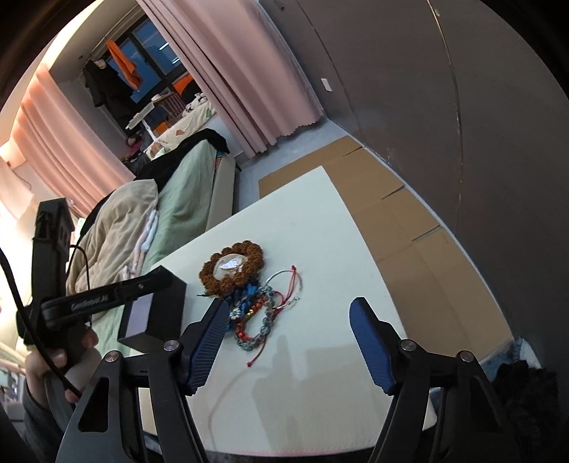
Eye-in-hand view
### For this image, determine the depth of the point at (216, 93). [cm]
122.9 cm or so.

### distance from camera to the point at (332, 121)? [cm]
I'd estimate 150.9 cm.

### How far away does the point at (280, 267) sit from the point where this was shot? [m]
Roughly 0.260 m.

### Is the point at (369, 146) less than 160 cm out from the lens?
Yes.

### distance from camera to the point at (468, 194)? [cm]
41.0 cm or so.

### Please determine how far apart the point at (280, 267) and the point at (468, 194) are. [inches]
Somewhere around 20.6 in.

